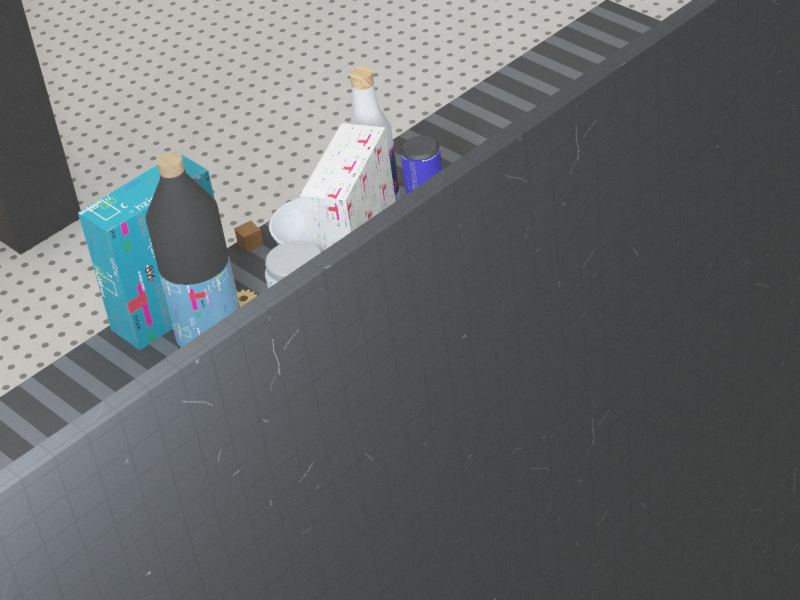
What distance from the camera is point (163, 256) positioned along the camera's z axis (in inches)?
84.77

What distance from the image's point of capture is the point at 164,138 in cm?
418.0

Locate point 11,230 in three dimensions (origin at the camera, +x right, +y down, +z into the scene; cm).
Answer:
(-83.8, -15.0, 385.2)

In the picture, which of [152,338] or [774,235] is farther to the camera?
[152,338]

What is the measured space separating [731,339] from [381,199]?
0.52m

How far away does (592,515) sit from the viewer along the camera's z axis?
77.54 inches

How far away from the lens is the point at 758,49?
181.2cm

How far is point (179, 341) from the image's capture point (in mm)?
2253

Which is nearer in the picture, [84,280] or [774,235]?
[774,235]

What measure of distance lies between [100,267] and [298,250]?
262 mm

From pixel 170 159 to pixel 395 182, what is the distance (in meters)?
0.43

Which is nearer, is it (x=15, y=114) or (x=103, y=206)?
(x=103, y=206)

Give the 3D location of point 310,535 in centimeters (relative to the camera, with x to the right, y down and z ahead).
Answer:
(-8.1, 21.2, 161.0)

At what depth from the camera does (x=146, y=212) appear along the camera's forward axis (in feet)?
7.32

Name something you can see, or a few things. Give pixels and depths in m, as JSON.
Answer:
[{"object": "block", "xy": [248, 236], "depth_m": 2.446}]

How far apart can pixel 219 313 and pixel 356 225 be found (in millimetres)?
203

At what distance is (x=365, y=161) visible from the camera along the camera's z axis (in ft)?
7.35

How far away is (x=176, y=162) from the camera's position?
6.883ft
